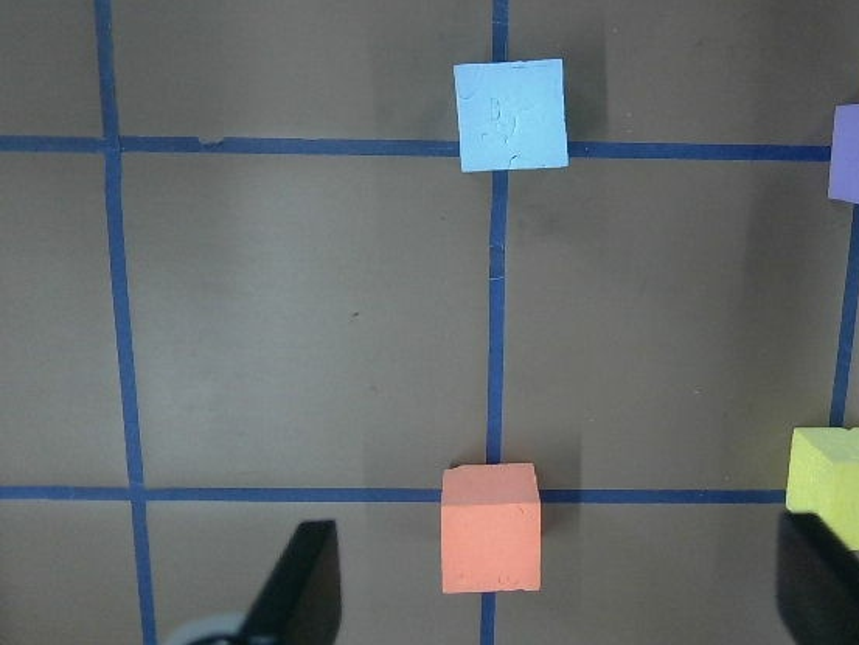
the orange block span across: 6.2 cm.
